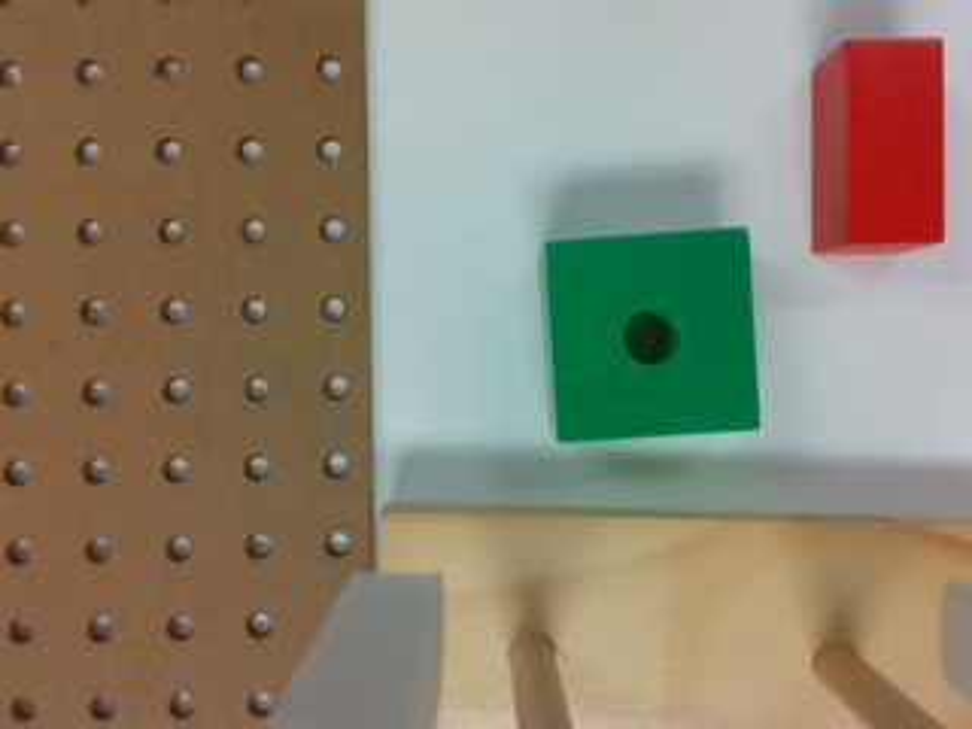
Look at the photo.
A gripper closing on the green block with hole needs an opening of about 6.0 centimetres.
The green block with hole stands 2.9 centimetres high.
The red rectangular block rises 2.7 centimetres from the table.
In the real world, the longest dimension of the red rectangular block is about 6.1 centimetres.
